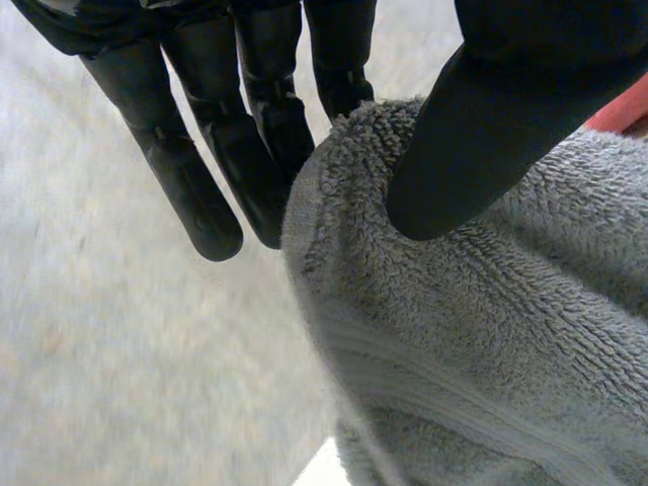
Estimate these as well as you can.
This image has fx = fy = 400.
Comparing the point at (271, 263) and the point at (118, 419), the smaller distance from the camera belongs to the point at (118, 419).
The distance from the point at (118, 419) to the point at (117, 182) is 0.350 m.
The range from the camera to the point at (29, 257) is 0.554 m.
The actual distance between the point at (395, 43) and the point at (4, 344) is close to 0.899 m.
A straight line from the point at (271, 263) to the point at (29, 257) would be 0.348 m long.
The camera depth at the point at (4, 344) is 0.525 m.
